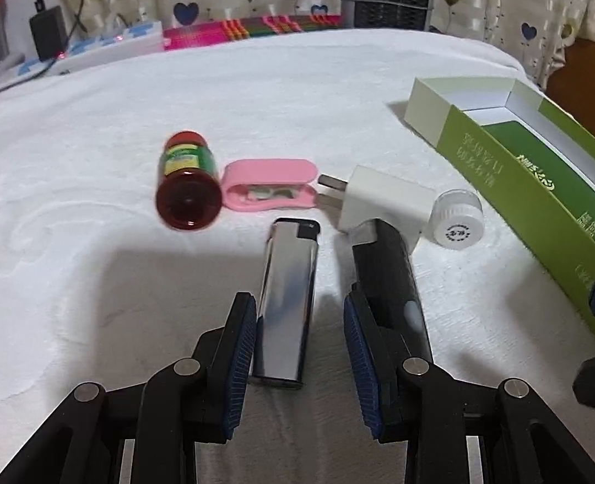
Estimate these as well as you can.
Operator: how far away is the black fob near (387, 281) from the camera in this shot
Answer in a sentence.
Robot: It's about 12.0 centimetres away.
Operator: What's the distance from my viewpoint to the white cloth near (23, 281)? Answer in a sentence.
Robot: The depth is 13.1 centimetres.
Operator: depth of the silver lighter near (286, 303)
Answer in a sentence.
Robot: The silver lighter near (286, 303) sits about 13.2 centimetres away.
